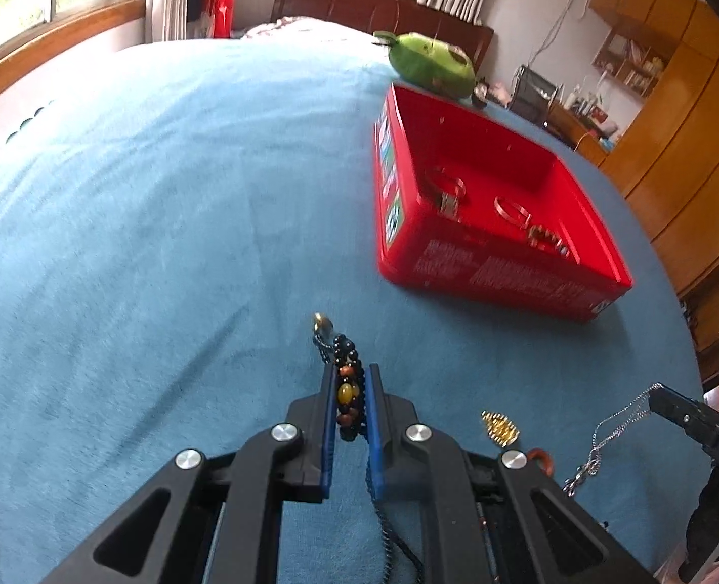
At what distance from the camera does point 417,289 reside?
0.723ft

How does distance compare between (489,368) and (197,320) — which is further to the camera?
(489,368)

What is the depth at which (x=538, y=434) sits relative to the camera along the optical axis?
18.4 cm

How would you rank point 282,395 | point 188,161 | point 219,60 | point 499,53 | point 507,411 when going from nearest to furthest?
point 282,395
point 507,411
point 188,161
point 219,60
point 499,53

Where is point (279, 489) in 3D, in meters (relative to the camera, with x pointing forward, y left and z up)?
(0.064, 0.020, -0.049)

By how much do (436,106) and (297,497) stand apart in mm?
378

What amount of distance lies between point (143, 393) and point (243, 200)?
155mm

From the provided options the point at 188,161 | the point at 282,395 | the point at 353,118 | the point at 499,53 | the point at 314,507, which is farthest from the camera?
the point at 499,53

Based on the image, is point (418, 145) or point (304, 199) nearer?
point (304, 199)

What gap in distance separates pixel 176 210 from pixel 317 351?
150 millimetres

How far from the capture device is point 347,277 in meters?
0.208

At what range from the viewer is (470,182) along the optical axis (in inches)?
13.15

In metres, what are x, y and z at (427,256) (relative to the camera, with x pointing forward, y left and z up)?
(0.193, -0.043, 0.022)

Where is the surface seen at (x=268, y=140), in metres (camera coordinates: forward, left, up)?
(0.272, 0.089, 0.150)

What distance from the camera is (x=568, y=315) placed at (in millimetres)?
252

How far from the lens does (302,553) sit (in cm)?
11.2

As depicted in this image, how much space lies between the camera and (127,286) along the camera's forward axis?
158 millimetres

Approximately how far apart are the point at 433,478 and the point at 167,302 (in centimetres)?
17.0

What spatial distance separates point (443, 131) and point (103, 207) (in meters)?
0.368

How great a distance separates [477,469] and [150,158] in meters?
0.324

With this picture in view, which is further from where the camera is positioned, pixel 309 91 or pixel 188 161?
pixel 309 91

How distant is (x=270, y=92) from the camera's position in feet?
1.115

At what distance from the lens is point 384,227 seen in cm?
22.2
